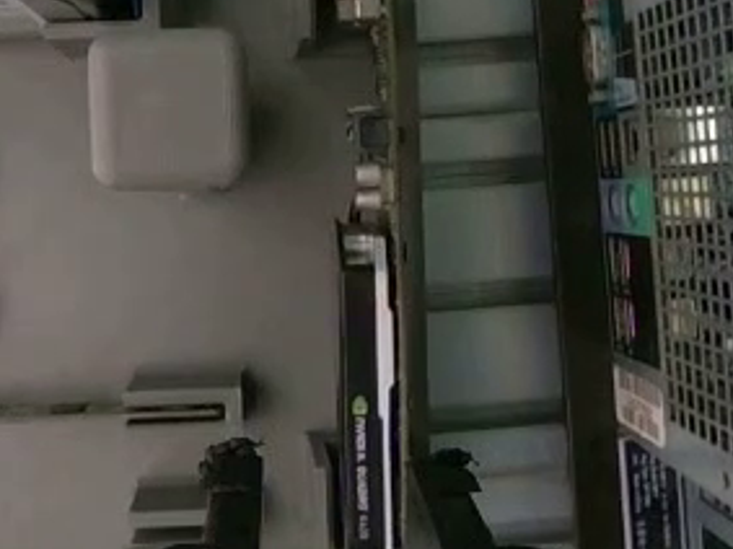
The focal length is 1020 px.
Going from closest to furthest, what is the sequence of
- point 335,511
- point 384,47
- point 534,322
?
1. point 384,47
2. point 335,511
3. point 534,322

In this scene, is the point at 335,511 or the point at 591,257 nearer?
the point at 335,511

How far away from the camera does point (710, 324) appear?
0.836ft

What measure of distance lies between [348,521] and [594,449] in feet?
0.324

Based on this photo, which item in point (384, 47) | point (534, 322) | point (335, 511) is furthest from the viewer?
point (534, 322)

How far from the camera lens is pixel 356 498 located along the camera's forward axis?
0.260 metres

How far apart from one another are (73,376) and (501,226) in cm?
14.6

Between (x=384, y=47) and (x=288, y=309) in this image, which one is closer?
(x=384, y=47)

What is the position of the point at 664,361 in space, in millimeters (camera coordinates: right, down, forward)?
(80, 23, 288)

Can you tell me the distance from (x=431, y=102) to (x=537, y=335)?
8.4 centimetres

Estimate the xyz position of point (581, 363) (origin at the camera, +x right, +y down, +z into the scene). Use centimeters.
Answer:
(6.6, 2.7, 32.6)

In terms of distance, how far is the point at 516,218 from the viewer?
33.8cm

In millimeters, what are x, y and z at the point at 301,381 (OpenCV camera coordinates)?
(-21, 34, 331)

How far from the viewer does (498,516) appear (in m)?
0.345

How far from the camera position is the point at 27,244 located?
1.041 ft

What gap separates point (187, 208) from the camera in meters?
0.322

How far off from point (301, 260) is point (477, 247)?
58 mm

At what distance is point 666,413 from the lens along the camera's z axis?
0.290m

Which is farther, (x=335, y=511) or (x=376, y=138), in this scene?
(x=335, y=511)

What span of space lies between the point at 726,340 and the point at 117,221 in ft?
0.594

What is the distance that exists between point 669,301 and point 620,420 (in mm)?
61

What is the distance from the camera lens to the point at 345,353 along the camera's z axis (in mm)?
255

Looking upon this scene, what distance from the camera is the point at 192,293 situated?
0.325 meters
